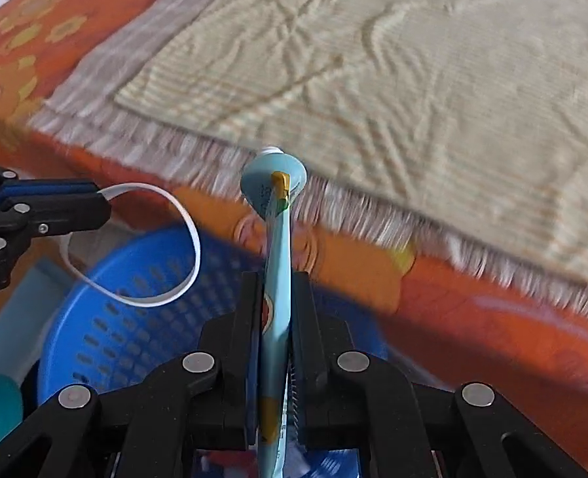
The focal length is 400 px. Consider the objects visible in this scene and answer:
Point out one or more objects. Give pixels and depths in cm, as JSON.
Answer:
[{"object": "flattened light-blue carton", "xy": [274, 269], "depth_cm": 10.1}]

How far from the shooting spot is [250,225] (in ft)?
0.82

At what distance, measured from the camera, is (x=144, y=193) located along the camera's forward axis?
0.27 m

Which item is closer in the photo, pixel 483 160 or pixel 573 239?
pixel 573 239

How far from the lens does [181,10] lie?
39.3 centimetres

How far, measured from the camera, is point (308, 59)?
0.32 metres

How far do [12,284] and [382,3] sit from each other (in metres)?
0.70

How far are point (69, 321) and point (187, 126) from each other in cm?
18.3

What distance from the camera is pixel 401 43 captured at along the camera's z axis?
0.32 m

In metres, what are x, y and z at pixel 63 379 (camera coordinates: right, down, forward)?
(-0.177, 0.117, 0.267)

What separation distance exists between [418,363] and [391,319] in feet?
0.21

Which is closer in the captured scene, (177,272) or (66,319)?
(66,319)

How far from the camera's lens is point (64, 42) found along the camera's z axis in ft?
1.34

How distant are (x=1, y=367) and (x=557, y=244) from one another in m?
0.71

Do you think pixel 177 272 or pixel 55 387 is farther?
pixel 177 272

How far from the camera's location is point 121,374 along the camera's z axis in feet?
1.16

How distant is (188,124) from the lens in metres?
0.29

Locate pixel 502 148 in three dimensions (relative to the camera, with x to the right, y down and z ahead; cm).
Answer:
(15.2, -6.0, 25.9)
